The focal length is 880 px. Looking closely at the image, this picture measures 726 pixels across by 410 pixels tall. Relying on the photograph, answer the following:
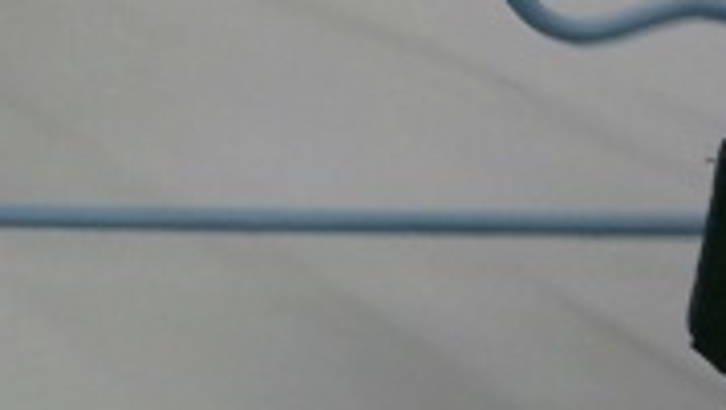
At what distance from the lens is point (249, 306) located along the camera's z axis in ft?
0.756

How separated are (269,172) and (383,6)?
0.270 feet

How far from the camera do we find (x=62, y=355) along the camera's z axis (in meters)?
0.221

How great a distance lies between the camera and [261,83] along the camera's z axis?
0.281 metres

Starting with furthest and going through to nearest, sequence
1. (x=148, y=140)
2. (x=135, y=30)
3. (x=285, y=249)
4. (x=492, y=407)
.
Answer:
(x=135, y=30) > (x=148, y=140) > (x=285, y=249) > (x=492, y=407)

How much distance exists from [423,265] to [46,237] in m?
0.105

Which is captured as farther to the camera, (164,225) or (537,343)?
(164,225)

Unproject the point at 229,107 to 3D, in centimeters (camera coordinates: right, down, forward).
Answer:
(-4.3, -3.1, 27.4)

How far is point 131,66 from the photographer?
11.27 inches

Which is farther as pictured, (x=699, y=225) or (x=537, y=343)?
(x=699, y=225)

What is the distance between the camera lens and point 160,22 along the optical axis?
0.986ft

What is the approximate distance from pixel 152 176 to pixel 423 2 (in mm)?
114

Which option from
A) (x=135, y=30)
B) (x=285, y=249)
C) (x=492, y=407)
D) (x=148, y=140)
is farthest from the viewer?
(x=135, y=30)

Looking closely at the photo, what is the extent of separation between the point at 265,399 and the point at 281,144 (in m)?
0.082

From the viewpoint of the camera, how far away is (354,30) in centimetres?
29.6

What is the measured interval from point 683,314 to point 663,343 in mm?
10

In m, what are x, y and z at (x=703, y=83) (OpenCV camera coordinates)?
(0.101, -0.037, 0.279)

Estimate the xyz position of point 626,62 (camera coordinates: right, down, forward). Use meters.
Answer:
(0.081, -0.045, 0.285)

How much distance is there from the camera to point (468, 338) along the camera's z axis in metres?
0.225

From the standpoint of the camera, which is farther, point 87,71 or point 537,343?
point 87,71

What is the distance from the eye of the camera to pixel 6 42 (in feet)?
0.968

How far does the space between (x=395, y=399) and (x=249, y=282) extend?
4.9cm

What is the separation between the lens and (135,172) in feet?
0.847
